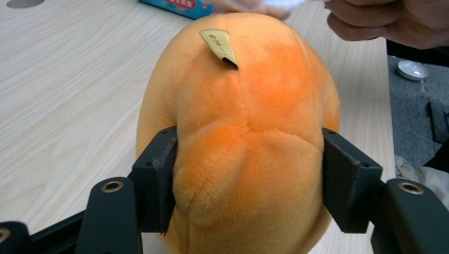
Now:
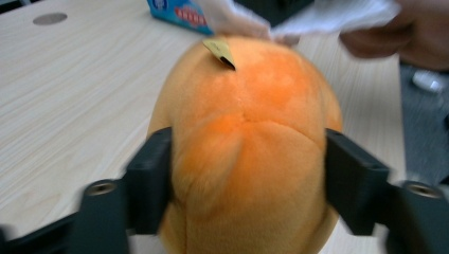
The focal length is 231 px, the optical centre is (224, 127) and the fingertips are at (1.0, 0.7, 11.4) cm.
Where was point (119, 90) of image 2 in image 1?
[104, 76]
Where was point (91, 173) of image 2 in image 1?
[78, 161]
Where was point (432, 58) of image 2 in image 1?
[421, 37]
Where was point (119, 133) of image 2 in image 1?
[105, 121]
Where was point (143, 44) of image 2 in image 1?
[129, 29]
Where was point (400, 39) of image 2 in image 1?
[389, 14]
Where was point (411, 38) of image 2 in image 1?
[400, 13]
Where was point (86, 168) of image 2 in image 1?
[72, 157]
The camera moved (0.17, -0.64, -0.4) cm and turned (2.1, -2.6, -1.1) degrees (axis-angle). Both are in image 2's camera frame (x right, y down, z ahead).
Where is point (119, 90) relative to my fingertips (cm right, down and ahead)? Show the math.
In image 1: (104, 76)
Lens distortion: small
Corrected for the turn = (104, 76) rotated by (-2.1, 2.6, 1.1) degrees = (119, 84)
Disparity in y = 84 - 90 = -6 px, too small to triangulate
Depth by eye ≈ 25.1 cm
Right of the camera = (x - centre x) · depth / focal length = (119 - 224) · 25.1 / 231 = -11.4 cm
Down from the camera = (y - centre y) · depth / focal length = (90 - 127) · 25.1 / 231 = -4.0 cm
Offset = (right, down, depth) - fingertips = (-11.4, -4.0, 25.1) - (1.0, 0.7, 11.4) = (-12.4, -4.7, 13.7) cm
If I closed now, would that point be between the fingertips? no
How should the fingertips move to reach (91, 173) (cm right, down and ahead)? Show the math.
In image 1: (78, 161)
Lens distortion: small
Corrected for the turn = (78, 161) rotated by (-2.1, 2.6, 1.1) degrees = (91, 166)
Disparity in y = 166 - 173 = -7 px, too small to triangulate
Depth by eye ≈ 18.2 cm
Right of the camera = (x - centre x) · depth / focal length = (91 - 224) · 18.2 / 231 = -10.5 cm
Down from the camera = (y - centre y) · depth / focal length = (173 - 127) · 18.2 / 231 = 3.6 cm
Offset = (right, down, depth) - fingertips = (-10.5, 3.6, 18.2) - (1.0, 0.7, 11.4) = (-11.5, 2.9, 6.8) cm
If I closed now, would that point be between the fingertips? no
